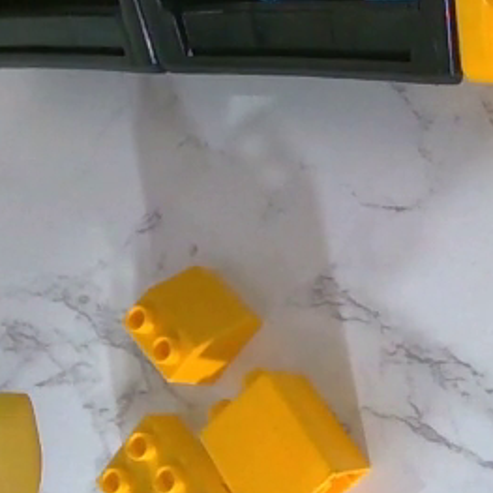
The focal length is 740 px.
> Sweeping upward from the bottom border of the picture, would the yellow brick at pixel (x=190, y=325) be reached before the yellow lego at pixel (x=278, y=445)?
no
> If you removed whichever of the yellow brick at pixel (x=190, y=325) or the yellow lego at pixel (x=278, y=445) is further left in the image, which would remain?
the yellow lego
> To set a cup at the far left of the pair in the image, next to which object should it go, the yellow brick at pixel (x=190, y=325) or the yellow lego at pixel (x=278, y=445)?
the yellow brick
